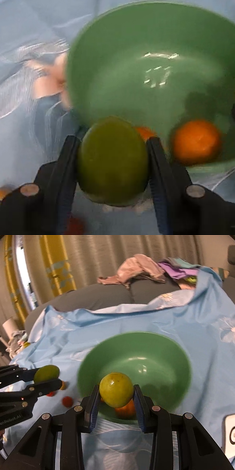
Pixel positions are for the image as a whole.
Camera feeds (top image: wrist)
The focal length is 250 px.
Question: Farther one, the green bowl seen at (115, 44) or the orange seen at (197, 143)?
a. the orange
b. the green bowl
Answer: b.

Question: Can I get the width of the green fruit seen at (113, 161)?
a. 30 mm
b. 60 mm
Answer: a.

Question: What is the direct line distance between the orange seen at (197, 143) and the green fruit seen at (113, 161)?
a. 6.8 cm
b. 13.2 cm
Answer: b.

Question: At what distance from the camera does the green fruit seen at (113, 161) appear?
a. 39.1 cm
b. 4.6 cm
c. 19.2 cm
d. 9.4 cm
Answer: d.

